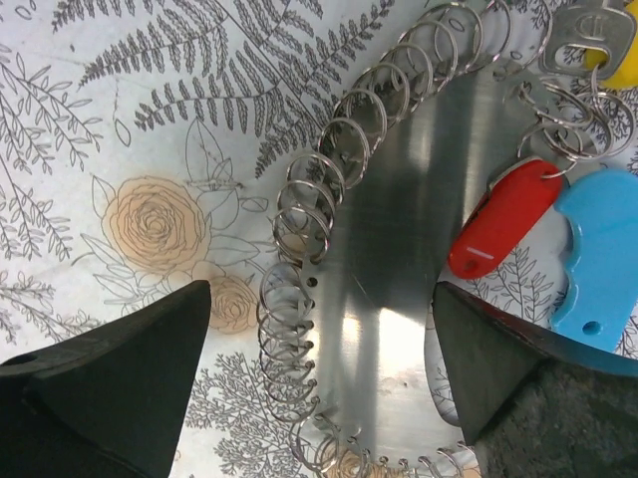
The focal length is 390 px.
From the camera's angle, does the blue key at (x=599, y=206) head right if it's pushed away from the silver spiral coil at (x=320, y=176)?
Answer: yes
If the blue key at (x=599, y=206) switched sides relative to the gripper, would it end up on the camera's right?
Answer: no
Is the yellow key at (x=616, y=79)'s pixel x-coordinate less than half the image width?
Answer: no
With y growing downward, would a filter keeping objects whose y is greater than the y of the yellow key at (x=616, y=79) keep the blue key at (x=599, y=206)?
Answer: yes
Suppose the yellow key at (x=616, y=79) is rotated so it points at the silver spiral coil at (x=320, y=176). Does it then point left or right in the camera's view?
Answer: left
